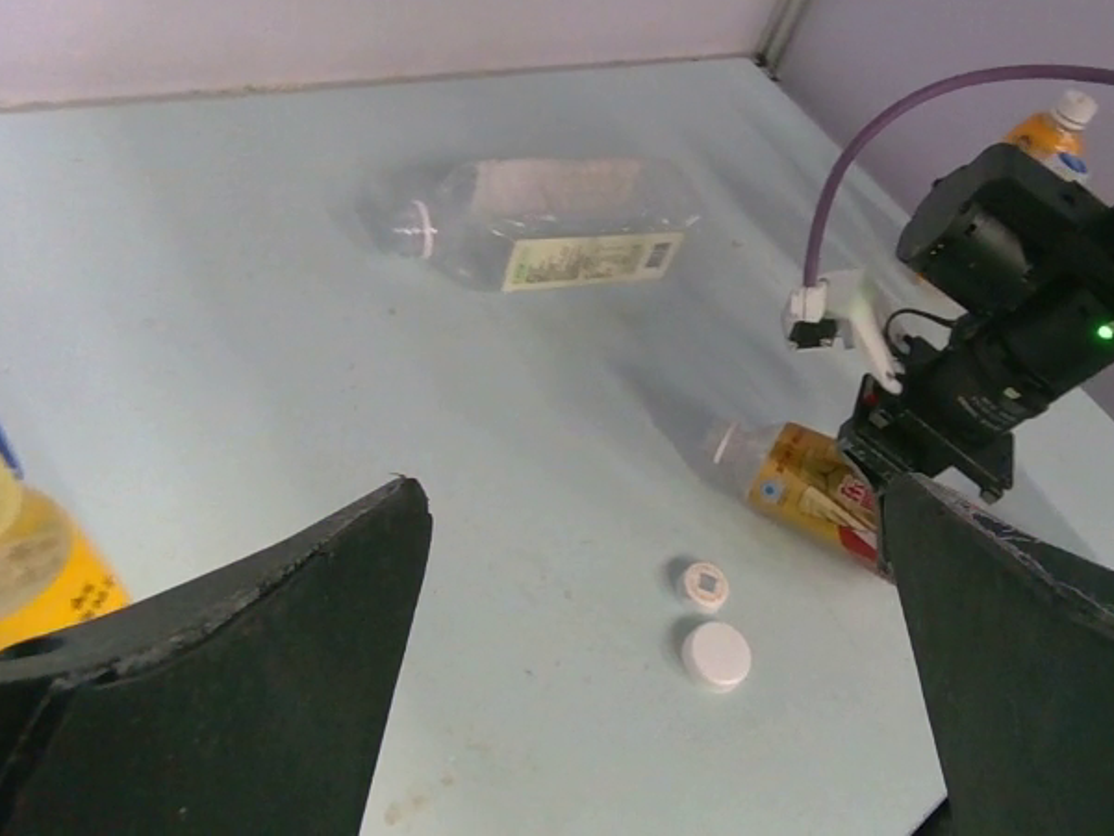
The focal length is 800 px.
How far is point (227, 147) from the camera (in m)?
0.594
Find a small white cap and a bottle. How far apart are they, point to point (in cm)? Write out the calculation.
Small white cap: pixel (718, 658), depth ≈ 46.6 cm
Bottle: pixel (527, 223), depth ≈ 56.5 cm
Gap in the image plane ≈ 30.4 cm
Depth gap = 56.5 - 46.6 = 9.9 cm
Straight-line distance = √(gap in the image plane² + depth gap²) = √(30.4² + 9.9²) = 32.0 cm
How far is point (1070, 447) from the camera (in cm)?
72.8
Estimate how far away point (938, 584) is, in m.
0.118
